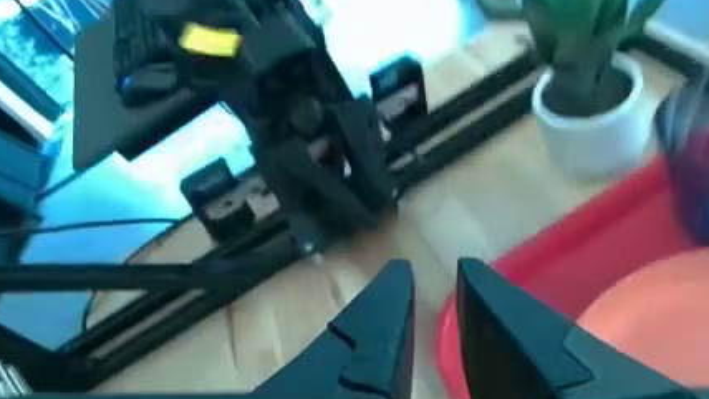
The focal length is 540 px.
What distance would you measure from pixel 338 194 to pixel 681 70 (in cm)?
40.2

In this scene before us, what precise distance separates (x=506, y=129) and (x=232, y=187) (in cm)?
34.9

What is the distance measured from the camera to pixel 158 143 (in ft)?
2.837

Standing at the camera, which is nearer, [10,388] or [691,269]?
[691,269]

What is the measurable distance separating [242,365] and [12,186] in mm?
2767

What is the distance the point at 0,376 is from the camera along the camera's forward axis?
0.551 metres

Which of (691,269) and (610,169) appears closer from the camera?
(691,269)

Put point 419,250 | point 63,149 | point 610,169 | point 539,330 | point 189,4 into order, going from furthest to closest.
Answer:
point 63,149 > point 419,250 > point 610,169 > point 189,4 > point 539,330

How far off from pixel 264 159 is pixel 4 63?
11.109 ft

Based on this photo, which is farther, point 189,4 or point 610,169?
point 610,169

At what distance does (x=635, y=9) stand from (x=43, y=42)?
3.283 metres

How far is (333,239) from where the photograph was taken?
0.587 metres

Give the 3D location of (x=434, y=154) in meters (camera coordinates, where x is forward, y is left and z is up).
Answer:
(0.593, -0.090, 0.050)

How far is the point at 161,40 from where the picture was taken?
0.931 m

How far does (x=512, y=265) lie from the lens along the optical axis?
1.509 feet

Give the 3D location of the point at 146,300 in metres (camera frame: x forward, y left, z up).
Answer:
(0.637, 0.240, -0.117)

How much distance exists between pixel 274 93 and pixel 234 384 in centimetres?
31.6

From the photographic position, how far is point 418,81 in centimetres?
38.4

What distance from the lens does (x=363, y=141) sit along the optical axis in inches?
13.96

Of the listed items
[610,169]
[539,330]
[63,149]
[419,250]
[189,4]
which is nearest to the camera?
[539,330]

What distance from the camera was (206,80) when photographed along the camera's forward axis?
381 mm

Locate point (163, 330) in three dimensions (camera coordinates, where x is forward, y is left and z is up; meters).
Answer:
(0.608, 0.210, -0.144)

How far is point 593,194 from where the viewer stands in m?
0.486
